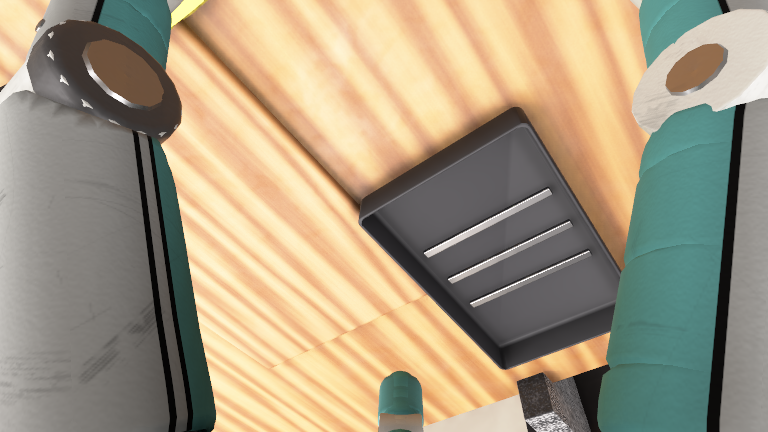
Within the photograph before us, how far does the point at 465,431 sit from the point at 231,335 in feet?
6.07

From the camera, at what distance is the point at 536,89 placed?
1.571 ft

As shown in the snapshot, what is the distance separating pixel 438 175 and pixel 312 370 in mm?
450

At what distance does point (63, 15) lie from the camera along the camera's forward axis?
6.3 centimetres

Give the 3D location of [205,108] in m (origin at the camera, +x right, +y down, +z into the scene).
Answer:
(-0.190, -0.114, 0.487)

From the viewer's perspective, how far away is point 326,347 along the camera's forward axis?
2.488 ft

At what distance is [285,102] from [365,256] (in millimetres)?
223

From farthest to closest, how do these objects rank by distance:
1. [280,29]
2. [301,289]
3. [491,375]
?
[491,375] → [301,289] → [280,29]

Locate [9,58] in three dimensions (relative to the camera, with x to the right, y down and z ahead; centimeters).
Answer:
(-39.4, -16.6, 48.2)

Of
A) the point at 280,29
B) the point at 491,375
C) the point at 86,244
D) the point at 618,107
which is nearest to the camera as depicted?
the point at 86,244

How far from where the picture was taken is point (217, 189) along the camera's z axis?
550 mm

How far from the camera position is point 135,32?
0.07m

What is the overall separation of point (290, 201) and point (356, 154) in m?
0.10

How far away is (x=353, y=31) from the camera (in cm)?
45.1

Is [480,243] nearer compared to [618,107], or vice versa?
[618,107]

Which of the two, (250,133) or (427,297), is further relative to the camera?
(427,297)

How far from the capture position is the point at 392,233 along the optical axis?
598 mm

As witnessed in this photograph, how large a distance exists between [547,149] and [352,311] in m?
0.35

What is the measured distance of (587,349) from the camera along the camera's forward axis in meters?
0.73

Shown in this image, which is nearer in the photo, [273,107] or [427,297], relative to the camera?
[273,107]

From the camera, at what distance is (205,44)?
45.7 centimetres

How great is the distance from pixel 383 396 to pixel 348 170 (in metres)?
0.39

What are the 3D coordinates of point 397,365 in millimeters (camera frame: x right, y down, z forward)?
(23, 255, 781)
